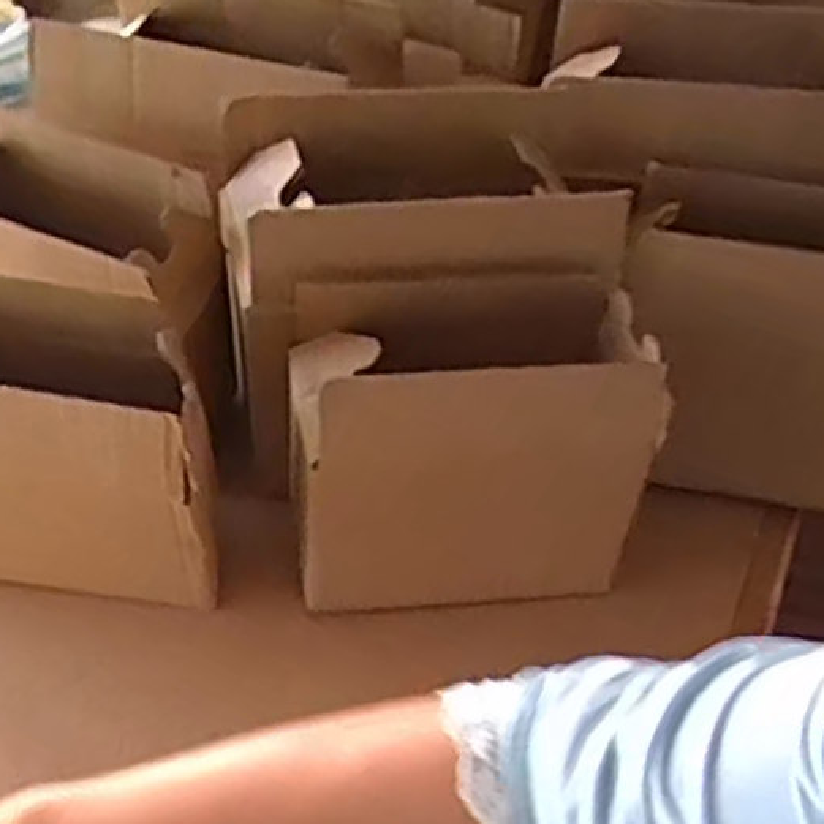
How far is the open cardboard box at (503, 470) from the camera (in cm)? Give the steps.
Endpoints: (290, 438), (665, 438)
Actual size ≈ 22.7 cm
Size in pixels = 665 − 290 = 375 px
Focal length ≈ 1120 px
Depth = focal length × actual size / size in pixels = 1120 × 22.7 / 375 = 67.8 cm
